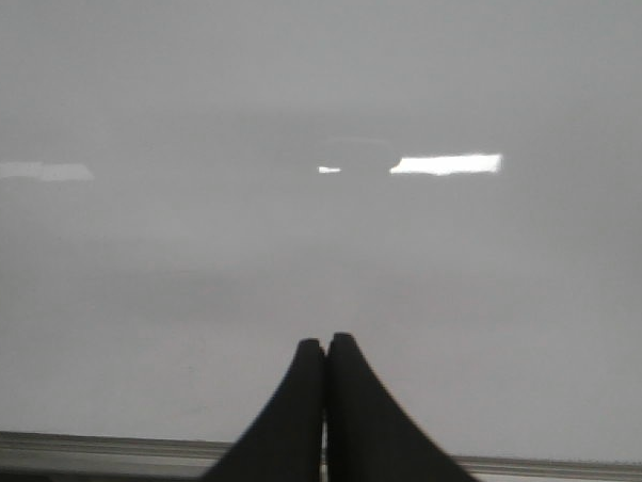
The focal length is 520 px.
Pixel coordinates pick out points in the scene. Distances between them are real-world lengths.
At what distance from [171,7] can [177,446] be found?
0.213m

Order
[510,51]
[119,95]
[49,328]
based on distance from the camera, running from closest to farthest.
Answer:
1. [510,51]
2. [119,95]
3. [49,328]

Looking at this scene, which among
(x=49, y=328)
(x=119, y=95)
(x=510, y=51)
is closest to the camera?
(x=510, y=51)

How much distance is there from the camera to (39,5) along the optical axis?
234 mm

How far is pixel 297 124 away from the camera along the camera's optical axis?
23.4 cm

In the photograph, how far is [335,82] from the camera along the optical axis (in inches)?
9.00

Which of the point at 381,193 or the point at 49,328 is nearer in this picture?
the point at 381,193

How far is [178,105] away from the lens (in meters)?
0.238

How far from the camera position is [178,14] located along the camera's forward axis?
9.00 inches

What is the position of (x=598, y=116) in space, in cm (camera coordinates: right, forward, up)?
(11.8, 22.2, 5.3)

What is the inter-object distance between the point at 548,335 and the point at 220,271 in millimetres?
158

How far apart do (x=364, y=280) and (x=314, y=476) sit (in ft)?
0.598

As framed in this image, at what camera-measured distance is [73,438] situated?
280mm

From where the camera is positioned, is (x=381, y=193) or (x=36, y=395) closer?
(x=381, y=193)

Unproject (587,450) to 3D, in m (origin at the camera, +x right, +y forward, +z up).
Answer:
(0.129, 0.256, -0.102)

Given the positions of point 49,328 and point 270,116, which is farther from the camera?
point 49,328

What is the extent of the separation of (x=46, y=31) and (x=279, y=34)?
0.105 meters

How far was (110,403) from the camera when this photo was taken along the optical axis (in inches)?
10.78

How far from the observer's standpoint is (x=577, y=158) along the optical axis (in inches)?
8.93

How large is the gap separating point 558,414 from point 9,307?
0.276 meters

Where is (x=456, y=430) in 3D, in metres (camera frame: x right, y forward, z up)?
(0.067, 0.259, -0.093)

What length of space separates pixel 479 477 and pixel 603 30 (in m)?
0.210

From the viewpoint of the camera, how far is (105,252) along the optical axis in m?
0.256
